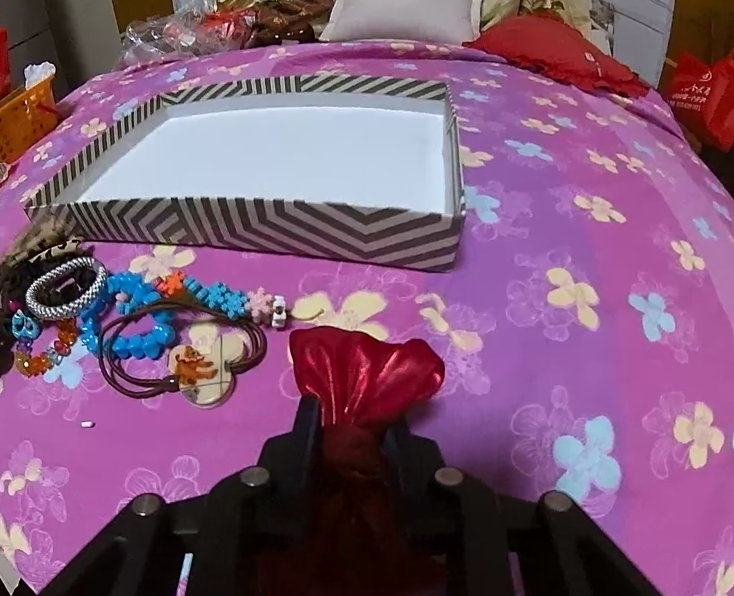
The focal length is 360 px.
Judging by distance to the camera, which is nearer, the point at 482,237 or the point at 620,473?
the point at 620,473

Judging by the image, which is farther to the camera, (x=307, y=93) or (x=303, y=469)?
(x=307, y=93)

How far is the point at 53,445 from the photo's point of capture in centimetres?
11.1

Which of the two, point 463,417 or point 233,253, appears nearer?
point 463,417

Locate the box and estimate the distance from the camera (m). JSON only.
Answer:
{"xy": [268, 228], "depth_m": 0.173}

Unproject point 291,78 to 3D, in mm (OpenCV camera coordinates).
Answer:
(-72, -224, 309)

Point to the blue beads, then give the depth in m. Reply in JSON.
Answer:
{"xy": [149, 341], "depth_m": 0.142}

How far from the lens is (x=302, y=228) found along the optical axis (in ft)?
0.558

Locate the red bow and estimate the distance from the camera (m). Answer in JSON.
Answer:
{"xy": [367, 378], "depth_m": 0.115}

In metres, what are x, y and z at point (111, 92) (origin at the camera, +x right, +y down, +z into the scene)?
(-0.554, -0.470, 0.547)

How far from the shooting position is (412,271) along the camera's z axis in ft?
0.593

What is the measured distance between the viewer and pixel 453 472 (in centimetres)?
7.6

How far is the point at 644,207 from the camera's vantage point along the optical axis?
24.0cm

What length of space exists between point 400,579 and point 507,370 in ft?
0.314

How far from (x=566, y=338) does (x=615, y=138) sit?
0.365 metres

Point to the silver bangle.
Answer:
(65,290)

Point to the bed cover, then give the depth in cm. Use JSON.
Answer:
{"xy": [626, 278], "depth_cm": 18.2}

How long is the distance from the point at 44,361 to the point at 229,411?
0.401 ft

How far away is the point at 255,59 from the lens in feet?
1.765

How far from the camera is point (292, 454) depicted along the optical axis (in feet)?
0.268

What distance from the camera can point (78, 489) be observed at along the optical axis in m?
0.101

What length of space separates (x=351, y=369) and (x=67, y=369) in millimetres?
155

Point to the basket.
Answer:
[3,134]
